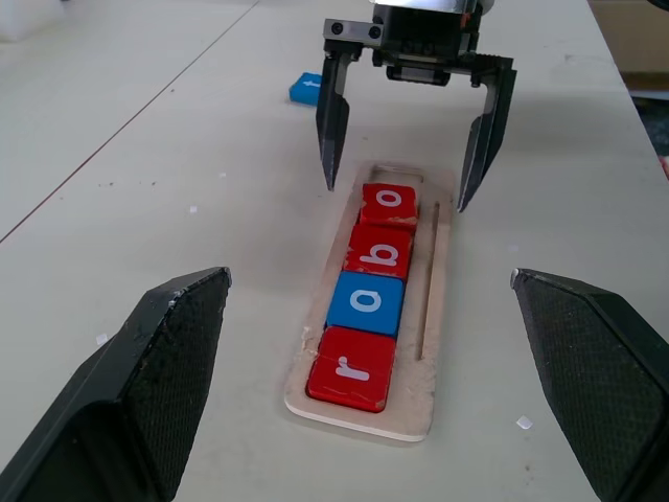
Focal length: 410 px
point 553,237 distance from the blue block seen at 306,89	21 centimetres
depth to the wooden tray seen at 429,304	19 centimetres
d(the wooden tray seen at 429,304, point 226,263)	11 centimetres
